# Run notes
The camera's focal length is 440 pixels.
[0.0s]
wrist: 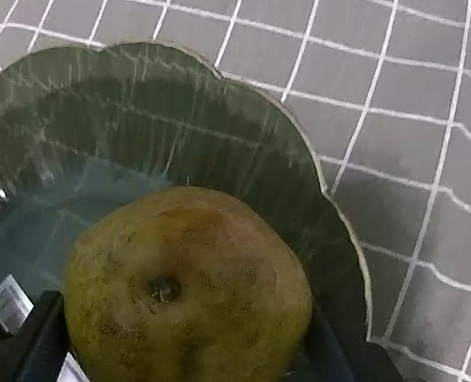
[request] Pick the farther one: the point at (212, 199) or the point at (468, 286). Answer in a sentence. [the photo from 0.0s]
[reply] My answer is the point at (468, 286).
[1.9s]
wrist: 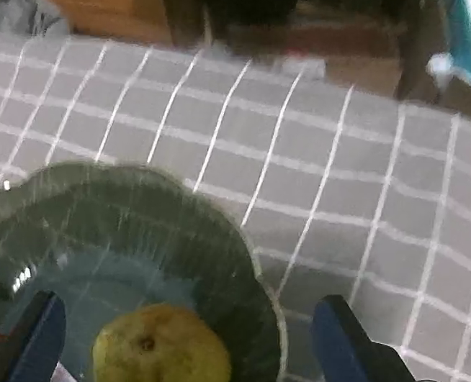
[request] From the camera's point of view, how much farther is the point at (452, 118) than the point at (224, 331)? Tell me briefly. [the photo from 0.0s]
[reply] Around 9.4 centimetres, I think.
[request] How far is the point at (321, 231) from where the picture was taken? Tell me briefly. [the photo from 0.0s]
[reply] Estimated at 14.2 centimetres.
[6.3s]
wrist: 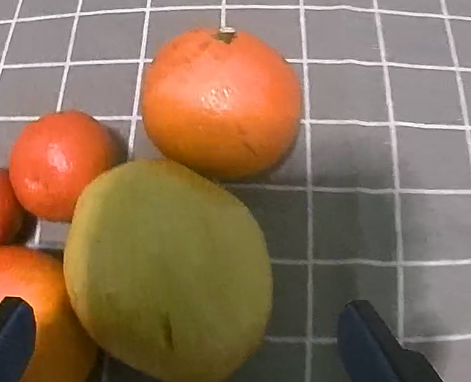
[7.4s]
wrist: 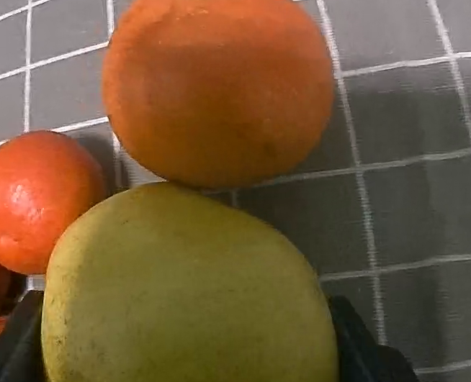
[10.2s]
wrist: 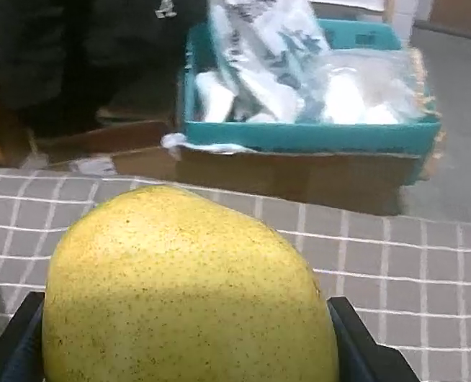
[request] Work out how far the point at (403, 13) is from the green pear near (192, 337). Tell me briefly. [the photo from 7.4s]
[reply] Roughly 12.7 centimetres in a straight line.
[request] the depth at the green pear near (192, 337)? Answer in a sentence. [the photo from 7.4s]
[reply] It's roughly 7.6 centimetres from the lens.
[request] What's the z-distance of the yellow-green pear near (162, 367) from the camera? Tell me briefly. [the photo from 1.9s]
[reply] Around 16.5 centimetres.
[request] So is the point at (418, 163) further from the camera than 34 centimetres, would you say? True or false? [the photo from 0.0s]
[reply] False
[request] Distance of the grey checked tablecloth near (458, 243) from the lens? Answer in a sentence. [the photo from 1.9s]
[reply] The depth is 24.7 centimetres.
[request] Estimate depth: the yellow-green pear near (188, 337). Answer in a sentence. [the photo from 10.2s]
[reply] The yellow-green pear near (188, 337) sits about 7.5 centimetres away.
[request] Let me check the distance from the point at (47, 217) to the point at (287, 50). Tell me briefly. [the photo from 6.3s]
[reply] Estimated: 13.6 centimetres.
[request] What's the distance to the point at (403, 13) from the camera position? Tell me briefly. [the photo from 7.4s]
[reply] 13.9 centimetres.
